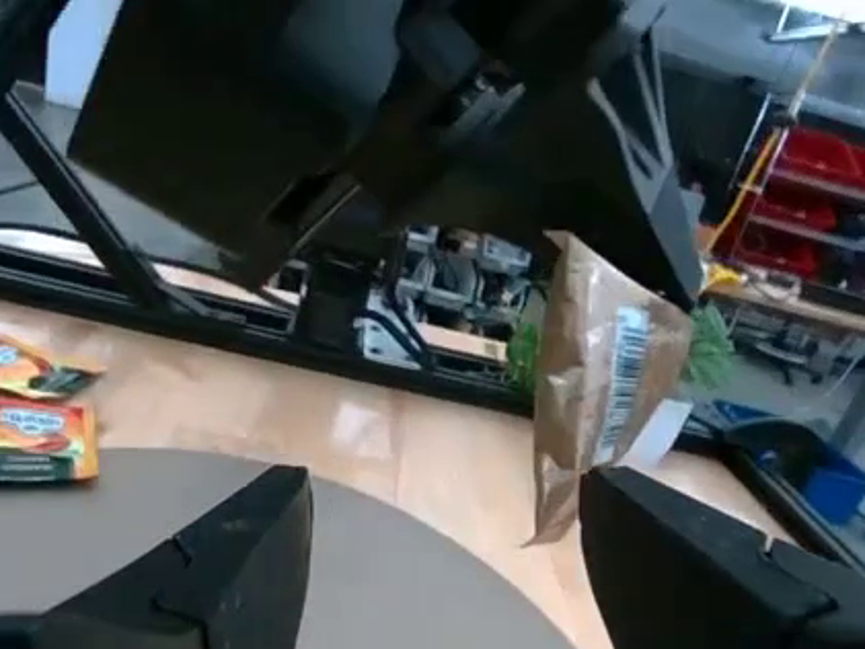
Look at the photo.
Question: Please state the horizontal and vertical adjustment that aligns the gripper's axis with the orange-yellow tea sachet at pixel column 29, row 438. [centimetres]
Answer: 20.2 centimetres to the left; 10.7 centimetres down.

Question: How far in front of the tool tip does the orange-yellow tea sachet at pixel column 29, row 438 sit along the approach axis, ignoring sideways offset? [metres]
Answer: ~0.225 metres.

